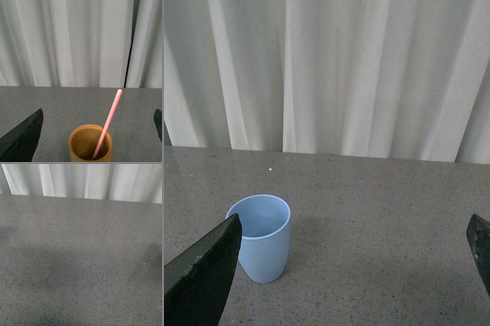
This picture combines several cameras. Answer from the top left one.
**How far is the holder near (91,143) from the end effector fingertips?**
Roughly 9.1in.

